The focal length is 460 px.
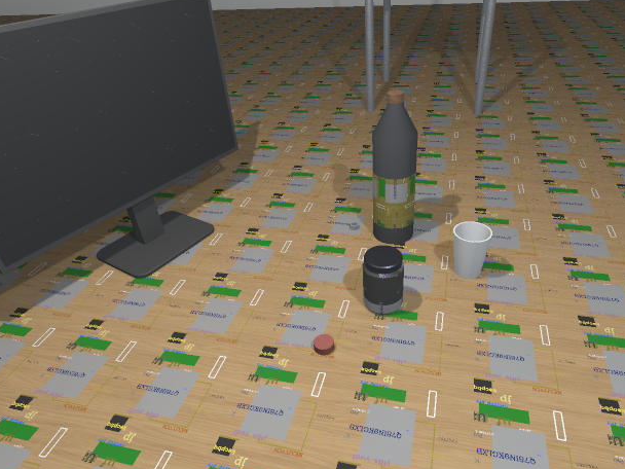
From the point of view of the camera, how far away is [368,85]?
1632mm

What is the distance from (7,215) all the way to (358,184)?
0.768 m

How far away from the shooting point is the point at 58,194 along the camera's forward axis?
2.776ft

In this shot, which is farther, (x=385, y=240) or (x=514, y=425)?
(x=385, y=240)

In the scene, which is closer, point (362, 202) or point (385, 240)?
point (385, 240)

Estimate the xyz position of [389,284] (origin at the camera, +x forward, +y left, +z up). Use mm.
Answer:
(761, -129, -84)

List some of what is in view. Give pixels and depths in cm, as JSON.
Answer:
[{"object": "cup", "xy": [470, 250], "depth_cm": 81.8}, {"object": "monitor", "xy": [80, 125], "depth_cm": 84.7}, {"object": "jar", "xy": [382, 279], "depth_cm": 75.5}, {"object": "cap", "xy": [324, 345], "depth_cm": 73.9}]

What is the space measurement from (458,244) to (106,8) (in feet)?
2.466

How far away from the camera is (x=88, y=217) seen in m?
0.905

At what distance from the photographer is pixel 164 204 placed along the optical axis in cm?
121.5

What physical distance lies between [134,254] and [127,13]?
473mm

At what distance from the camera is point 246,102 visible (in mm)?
1886

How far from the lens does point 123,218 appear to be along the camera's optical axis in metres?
1.170

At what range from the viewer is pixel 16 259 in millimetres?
818

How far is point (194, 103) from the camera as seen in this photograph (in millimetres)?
1037

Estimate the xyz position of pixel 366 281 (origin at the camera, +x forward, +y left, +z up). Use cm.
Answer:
(78.0, -9.3, -8.0)

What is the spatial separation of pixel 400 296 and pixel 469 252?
15.5 cm

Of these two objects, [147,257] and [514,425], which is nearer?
[514,425]
